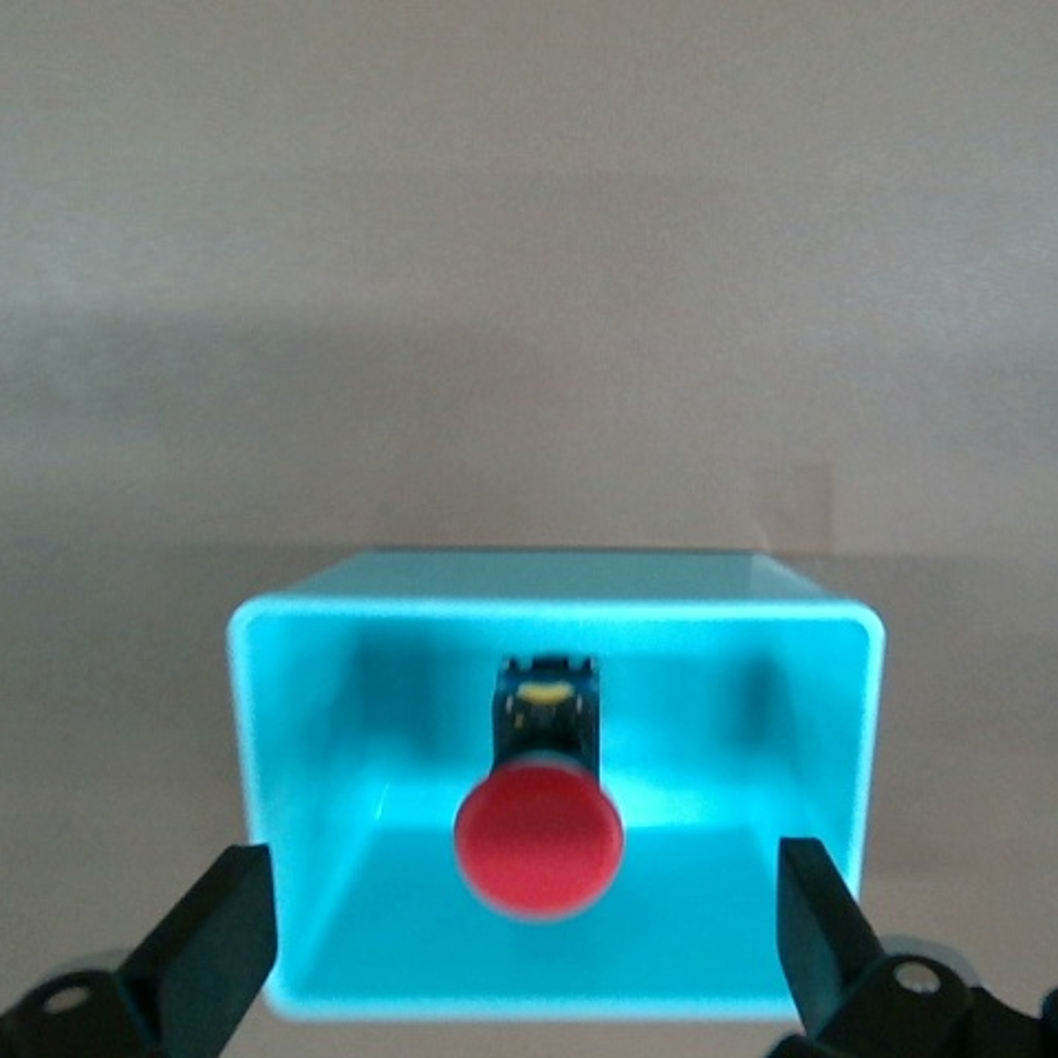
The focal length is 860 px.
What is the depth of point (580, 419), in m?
0.247
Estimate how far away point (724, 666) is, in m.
0.263
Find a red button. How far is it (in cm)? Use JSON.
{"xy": [536, 827], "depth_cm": 18.2}
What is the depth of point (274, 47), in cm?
22.3
